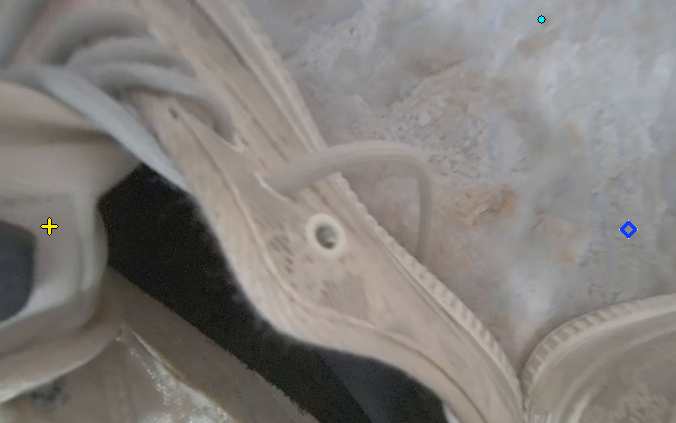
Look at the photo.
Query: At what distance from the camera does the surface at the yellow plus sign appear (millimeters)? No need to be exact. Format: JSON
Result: {"result_mm": 89}
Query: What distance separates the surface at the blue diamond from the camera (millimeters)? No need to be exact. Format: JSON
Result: {"result_mm": 158}
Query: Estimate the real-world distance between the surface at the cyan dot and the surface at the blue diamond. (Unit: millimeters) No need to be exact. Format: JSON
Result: {"result_mm": 89}
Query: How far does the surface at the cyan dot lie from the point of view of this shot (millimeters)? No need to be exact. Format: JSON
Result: {"result_mm": 170}
